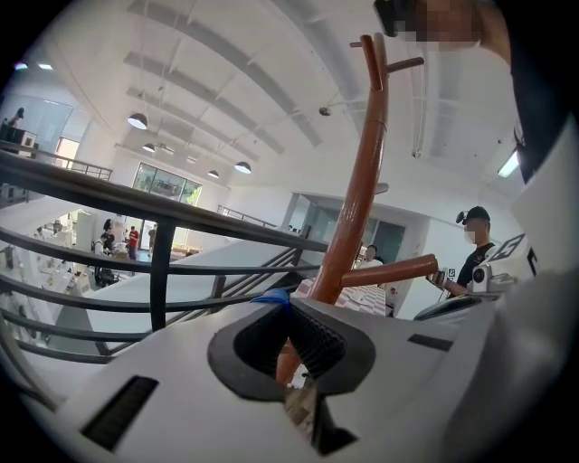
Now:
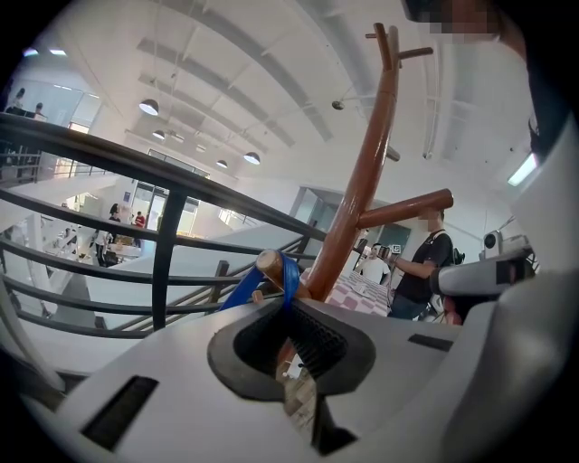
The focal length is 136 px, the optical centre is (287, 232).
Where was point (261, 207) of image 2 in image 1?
[252, 228]
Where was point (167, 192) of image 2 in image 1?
[158, 222]
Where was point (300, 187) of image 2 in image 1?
[293, 193]
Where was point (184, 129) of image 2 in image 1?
[173, 141]
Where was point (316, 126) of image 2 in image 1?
[304, 132]
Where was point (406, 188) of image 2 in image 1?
[397, 188]
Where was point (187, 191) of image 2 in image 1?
[178, 222]
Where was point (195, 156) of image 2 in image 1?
[186, 168]
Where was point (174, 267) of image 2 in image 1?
[171, 283]
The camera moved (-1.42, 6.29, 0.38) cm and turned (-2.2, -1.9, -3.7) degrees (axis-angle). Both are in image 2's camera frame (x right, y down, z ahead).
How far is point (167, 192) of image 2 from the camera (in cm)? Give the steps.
In image 1: (158, 222)
Lens distortion: too large to triangulate
Depth ≈ 32.2 cm
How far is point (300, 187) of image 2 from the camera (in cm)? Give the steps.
In image 1: (293, 193)
Lens distortion: small
With the camera's turn undone = (293, 193) rotated by (2.2, 1.9, 3.7) degrees = (300, 188)
Shift in y = 188 - 187 = 1 px, too small to triangulate
Depth ≈ 419.3 cm
